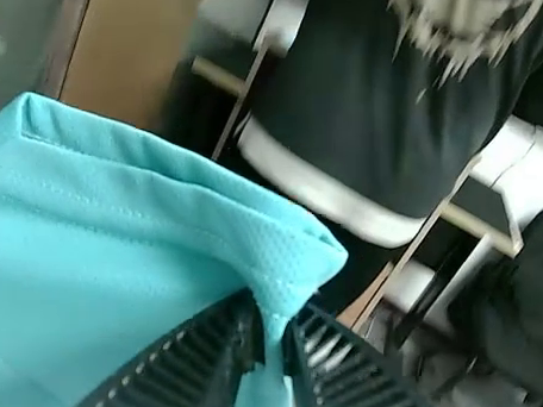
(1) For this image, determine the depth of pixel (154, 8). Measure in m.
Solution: It's about 1.462 m away.
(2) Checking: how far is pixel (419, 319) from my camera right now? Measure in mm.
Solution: Roughly 2089 mm.
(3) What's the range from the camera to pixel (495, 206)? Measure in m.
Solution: It's 1.762 m away.
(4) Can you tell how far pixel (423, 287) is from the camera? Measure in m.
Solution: 2.143 m, roughly.
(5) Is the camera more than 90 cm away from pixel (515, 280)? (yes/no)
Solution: yes
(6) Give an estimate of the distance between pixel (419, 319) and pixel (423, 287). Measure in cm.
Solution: The distance is about 13.2 cm.
